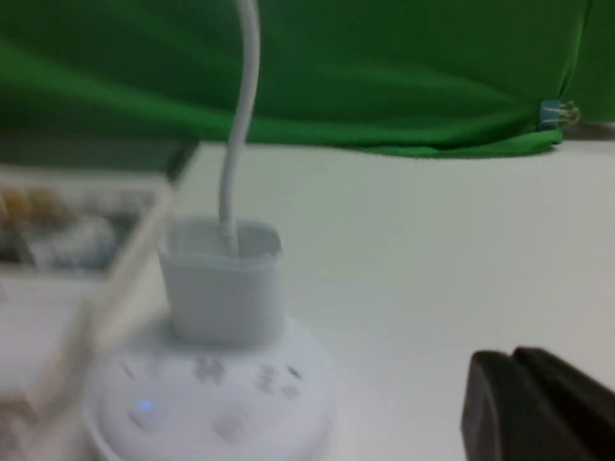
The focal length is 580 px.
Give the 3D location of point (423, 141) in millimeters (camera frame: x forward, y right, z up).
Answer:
(650, 129, 99)

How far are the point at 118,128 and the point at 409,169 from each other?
1.096 feet

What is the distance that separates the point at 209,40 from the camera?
0.62 m

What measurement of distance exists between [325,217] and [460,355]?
0.20 m

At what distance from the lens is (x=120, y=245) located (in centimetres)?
41.2

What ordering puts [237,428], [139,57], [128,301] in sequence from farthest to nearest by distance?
1. [139,57]
2. [128,301]
3. [237,428]

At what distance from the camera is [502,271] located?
1.442ft

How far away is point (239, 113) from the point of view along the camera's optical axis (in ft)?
1.01

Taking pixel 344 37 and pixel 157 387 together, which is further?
pixel 344 37

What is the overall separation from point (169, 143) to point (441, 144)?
0.31 m

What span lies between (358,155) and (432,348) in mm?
318

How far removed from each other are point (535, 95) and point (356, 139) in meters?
0.19

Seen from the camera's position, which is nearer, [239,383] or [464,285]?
[239,383]

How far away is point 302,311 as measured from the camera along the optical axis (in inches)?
15.85

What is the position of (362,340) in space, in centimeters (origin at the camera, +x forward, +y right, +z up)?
(37.4, 3.5, -7.1)

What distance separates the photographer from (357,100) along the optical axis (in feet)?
2.10

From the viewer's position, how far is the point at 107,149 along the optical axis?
662 millimetres

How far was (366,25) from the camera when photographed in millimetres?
594

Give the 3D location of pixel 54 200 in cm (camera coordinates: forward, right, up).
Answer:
(46.8, -20.5, 2.4)

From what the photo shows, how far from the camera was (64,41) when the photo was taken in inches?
24.86

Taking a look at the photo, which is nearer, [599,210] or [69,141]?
[599,210]

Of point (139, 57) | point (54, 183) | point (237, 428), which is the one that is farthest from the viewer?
point (139, 57)

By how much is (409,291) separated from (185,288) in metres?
0.18
